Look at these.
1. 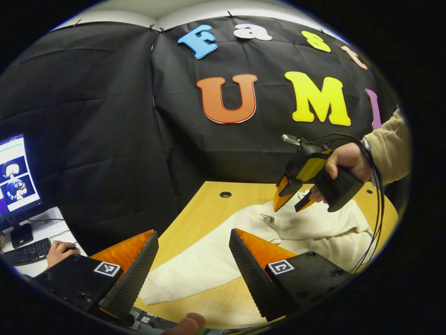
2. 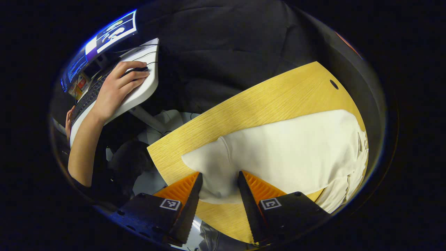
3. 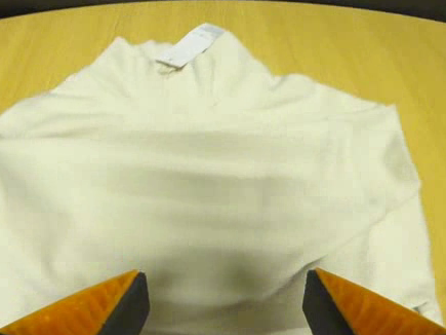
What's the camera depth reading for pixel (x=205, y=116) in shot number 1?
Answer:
0.713 m
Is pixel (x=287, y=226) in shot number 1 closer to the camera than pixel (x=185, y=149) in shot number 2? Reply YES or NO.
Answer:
NO
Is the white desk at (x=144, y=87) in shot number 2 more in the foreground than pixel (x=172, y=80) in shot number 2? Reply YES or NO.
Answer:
YES
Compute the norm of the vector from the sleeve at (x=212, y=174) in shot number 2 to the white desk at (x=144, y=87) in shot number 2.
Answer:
0.215 m
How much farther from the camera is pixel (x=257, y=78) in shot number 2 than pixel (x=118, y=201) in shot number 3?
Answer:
0.434 m
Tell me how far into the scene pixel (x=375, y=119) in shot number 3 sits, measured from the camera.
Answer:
0.315 m
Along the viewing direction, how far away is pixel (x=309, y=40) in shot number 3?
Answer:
0.383 m
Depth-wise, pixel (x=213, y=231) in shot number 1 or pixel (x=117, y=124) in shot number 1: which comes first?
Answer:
Pixel (x=213, y=231) in shot number 1
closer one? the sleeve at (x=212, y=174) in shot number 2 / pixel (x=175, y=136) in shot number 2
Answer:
The sleeve at (x=212, y=174) in shot number 2
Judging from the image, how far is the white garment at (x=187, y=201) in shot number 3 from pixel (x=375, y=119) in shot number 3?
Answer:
0.215 m
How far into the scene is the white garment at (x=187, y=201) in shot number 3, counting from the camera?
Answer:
0.254 m
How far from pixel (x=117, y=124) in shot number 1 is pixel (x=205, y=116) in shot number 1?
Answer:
0.460 m
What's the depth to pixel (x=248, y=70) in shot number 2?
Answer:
0.635 m
